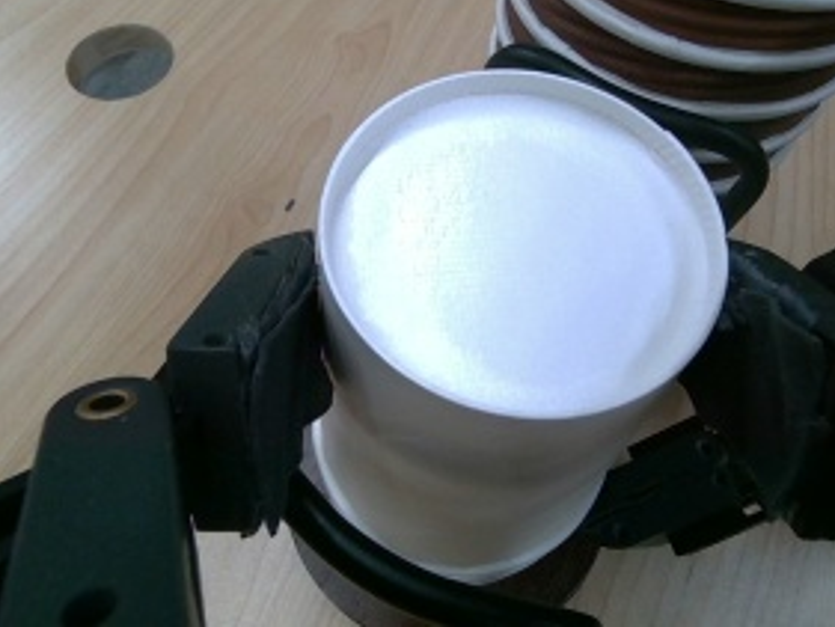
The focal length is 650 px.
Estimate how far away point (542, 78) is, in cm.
9.8
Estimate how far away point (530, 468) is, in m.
0.089
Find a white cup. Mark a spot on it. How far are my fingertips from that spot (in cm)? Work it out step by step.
Where the fingertips would meet: at (491, 313), depth ≈ 11.4 cm
White cup: at (521, 233), depth ≈ 8.9 cm
Forward = object depth − fingertip depth = 8.9 − 11.4 = -2.5 cm
Right of the fingertips ≈ 0.2 cm
Down from the fingertips ≈ -1.3 cm
Straight-line distance = √(forward² + right² + down²) = √((-2.5)² + 0.2² + (-1.3)²) = 2.8 cm
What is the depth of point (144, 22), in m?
0.319
